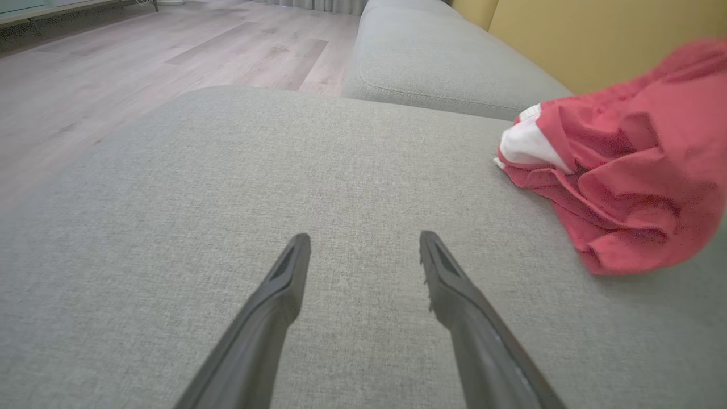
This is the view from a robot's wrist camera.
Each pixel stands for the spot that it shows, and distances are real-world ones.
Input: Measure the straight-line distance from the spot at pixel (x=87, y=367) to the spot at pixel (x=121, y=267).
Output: 5.6 cm
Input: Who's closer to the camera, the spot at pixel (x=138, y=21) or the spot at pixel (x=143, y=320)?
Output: the spot at pixel (x=143, y=320)
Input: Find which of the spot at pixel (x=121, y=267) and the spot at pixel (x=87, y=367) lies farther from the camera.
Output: the spot at pixel (x=121, y=267)
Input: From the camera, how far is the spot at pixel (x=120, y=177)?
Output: 21.8 cm
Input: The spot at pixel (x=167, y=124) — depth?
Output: 28.5 cm
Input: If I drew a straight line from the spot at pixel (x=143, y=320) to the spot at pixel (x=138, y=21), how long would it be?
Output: 278.1 cm
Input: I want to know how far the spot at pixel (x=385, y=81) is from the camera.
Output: 55.2 cm
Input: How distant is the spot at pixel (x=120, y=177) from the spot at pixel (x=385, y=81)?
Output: 47.6 cm
